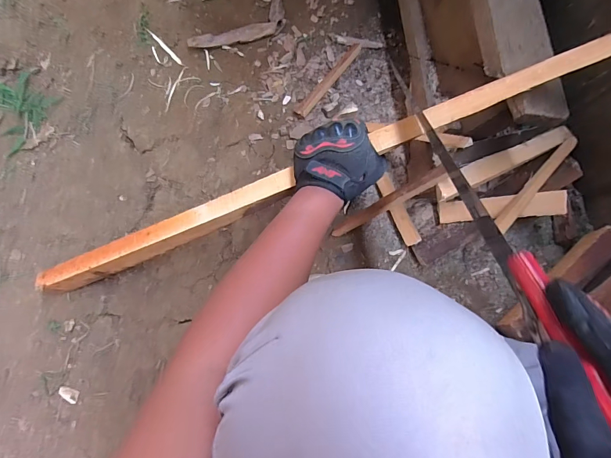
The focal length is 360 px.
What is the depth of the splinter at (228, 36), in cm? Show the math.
Endpoints: (188, 46), (277, 27)
Actual size: about 17.8 cm
Apparent size = sqrt((277 - 188)^2 + (46 - 27)^2) = 91 px
Depth = focal length * actual size / apparent size = 360 * 17.8 / 91 = 70.4 cm
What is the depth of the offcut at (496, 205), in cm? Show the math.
Endpoints: (438, 214), (567, 202)
Actual size: about 22.8 cm
Apparent size = sqrt((567 - 438)^2 + (214 - 202)^2) = 130 px
Depth = focal length * actual size / apparent size = 360 * 22.8 / 130 = 63.1 cm
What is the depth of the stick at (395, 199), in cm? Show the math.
Endpoints: (332, 235), (445, 172)
Actual size: about 21.3 cm
Apparent size = sqrt((445 - 332)^2 + (235 - 172)^2) = 129 px
Depth = focal length * actual size / apparent size = 360 * 21.3 / 129 = 59.4 cm
